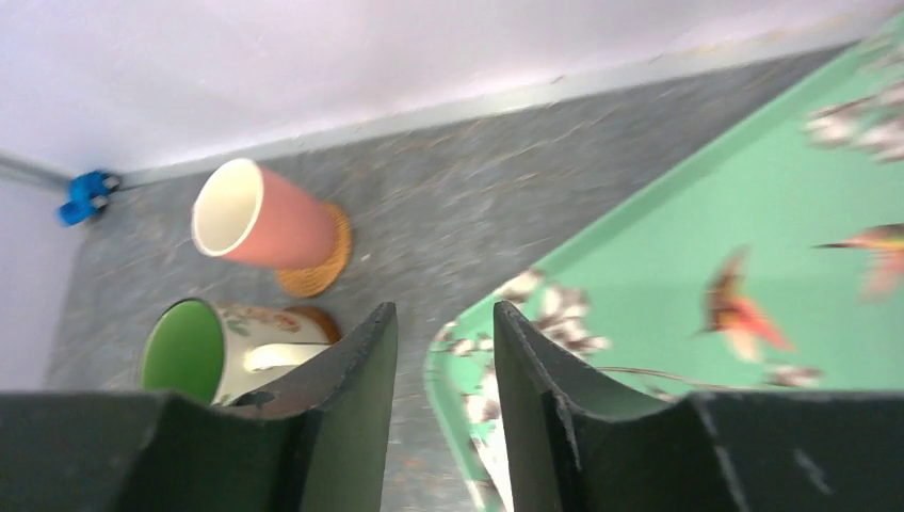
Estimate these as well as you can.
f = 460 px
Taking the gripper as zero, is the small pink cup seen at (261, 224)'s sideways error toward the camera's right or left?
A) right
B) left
B
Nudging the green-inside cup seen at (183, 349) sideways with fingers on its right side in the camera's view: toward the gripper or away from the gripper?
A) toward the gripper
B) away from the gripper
B
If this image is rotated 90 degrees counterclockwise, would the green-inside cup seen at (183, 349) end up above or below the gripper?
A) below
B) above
A
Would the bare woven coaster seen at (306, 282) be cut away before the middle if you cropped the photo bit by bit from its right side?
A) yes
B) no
B
